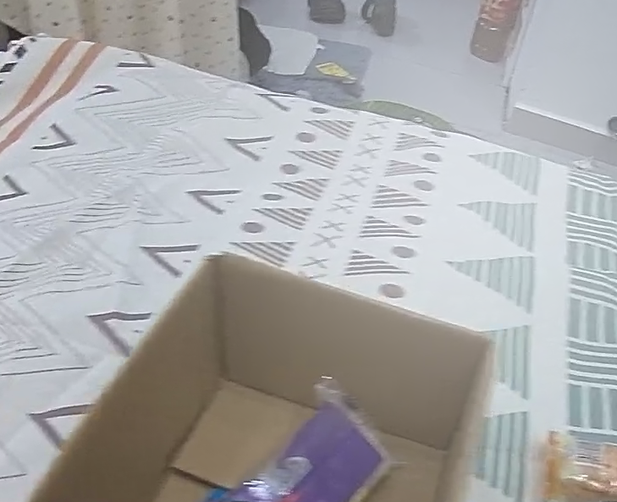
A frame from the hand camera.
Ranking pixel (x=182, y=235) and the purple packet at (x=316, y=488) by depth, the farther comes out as pixel (x=182, y=235).
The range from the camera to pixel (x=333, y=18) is 79 inches.
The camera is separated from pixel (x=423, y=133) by 25 inches.
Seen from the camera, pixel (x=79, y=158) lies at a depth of 23 inches.
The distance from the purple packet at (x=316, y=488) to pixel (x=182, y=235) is 11 inches.
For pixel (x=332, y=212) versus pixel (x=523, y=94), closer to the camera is pixel (x=332, y=212).
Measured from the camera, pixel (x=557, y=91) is 60 inches away.
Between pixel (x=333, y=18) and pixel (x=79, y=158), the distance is 63 inches.
